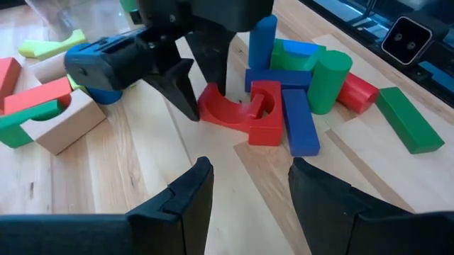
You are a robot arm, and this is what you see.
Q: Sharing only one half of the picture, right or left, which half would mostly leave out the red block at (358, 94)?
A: left
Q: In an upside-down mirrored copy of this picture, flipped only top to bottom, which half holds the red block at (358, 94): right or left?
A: right
